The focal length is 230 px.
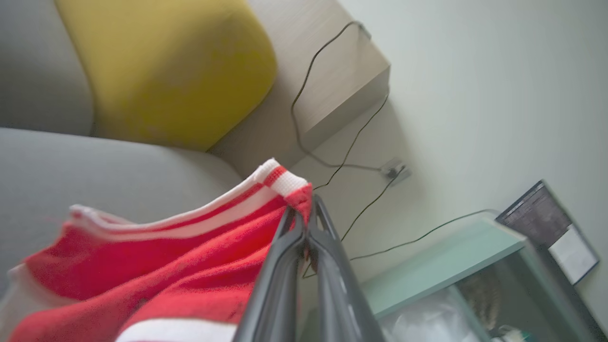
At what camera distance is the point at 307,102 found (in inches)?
27.96

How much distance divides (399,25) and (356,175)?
2.043 ft

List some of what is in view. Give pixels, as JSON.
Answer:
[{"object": "basketball jersey", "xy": [190, 265]}]

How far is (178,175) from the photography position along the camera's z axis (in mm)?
484

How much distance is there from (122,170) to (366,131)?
2.606ft

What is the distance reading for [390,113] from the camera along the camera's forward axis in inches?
35.80

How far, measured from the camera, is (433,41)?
88.3 centimetres

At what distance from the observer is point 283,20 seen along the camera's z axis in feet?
2.46

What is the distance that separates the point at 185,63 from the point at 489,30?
1049mm

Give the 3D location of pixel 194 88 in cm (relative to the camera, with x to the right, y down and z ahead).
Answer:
(-23.8, -16.5, 50.8)

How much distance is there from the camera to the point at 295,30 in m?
0.74

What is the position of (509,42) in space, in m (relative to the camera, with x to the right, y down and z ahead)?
(0.756, -0.441, 0.810)

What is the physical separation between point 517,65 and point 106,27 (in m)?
1.29

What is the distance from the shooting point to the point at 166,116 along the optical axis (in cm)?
52.5

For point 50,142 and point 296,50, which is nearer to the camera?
point 50,142

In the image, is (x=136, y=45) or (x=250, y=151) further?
(x=250, y=151)

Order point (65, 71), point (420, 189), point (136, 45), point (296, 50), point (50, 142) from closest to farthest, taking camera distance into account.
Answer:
1. point (50, 142)
2. point (65, 71)
3. point (136, 45)
4. point (296, 50)
5. point (420, 189)

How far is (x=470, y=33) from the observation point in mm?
855
